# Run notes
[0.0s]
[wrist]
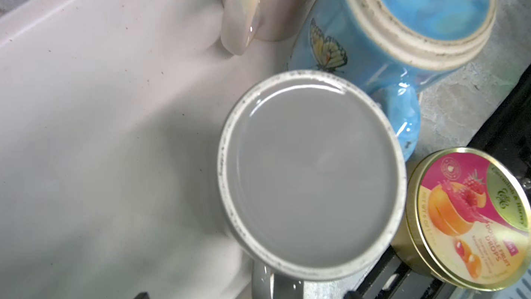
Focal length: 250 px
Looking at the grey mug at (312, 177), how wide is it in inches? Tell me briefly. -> It measures about 2.8 inches.
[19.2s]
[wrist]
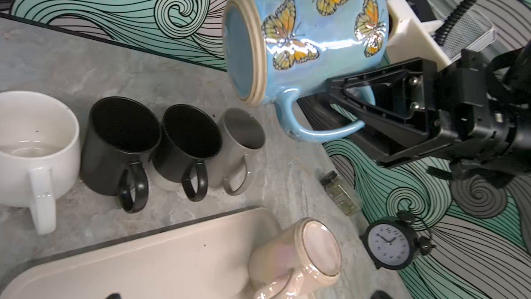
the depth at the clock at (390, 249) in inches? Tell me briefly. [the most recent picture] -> The depth is 22.5 inches.
